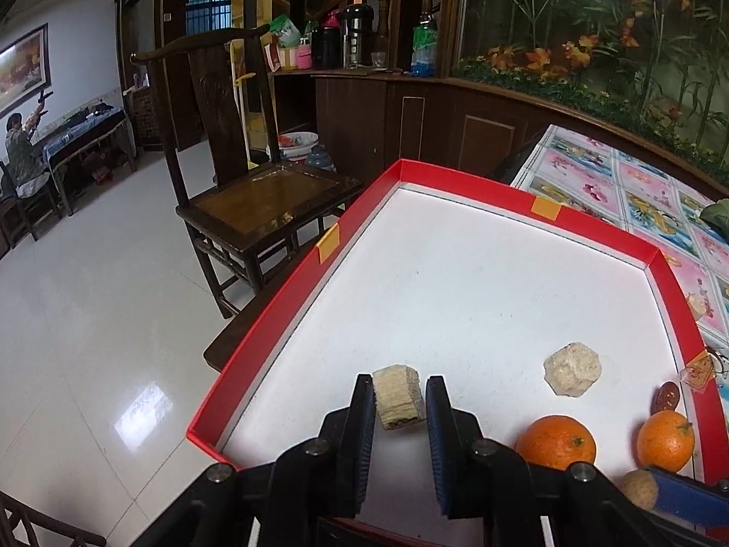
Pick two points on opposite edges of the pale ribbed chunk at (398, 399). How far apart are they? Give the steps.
True size ≈ 2.4 cm
Edges: (393, 365), (403, 426)
Apparent size = √((403 - 393)² + (426 - 365)²) = 62 px
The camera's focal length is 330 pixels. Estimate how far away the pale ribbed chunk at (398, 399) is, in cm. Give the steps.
Distance from the camera = focal length × true size / apparent size = 330 × 2.4 / 62 = 12.8 cm
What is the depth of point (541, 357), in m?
0.169
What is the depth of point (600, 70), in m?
0.895
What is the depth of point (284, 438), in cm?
12.2
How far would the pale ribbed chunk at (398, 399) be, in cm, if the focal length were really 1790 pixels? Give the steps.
Distance from the camera = focal length × true size / apparent size = 1790 × 2.4 / 62 = 69.3 cm
